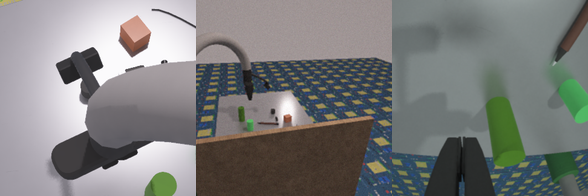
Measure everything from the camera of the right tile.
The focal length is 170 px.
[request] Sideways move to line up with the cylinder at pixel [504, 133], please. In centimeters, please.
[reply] My estimate is 4.1 centimeters right.
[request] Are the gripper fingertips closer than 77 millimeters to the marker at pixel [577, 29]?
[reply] No.
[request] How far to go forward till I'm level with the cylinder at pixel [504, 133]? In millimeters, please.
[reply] About 41 millimeters, forward only.
